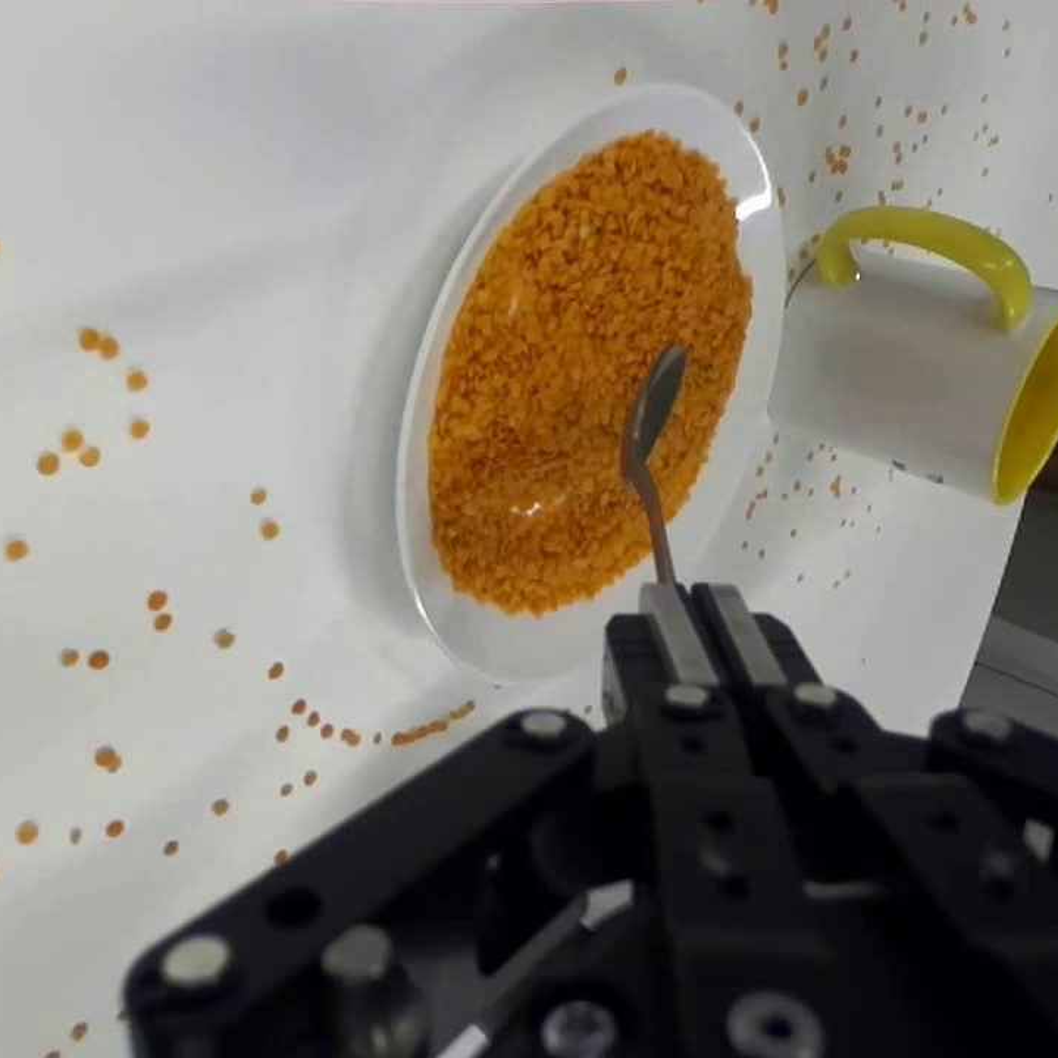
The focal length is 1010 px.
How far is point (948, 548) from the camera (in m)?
0.702
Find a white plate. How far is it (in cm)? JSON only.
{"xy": [512, 644], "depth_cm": 32.5}
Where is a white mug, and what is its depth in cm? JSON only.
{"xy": [936, 354], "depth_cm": 36.2}
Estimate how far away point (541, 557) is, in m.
0.324
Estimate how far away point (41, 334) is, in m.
0.191
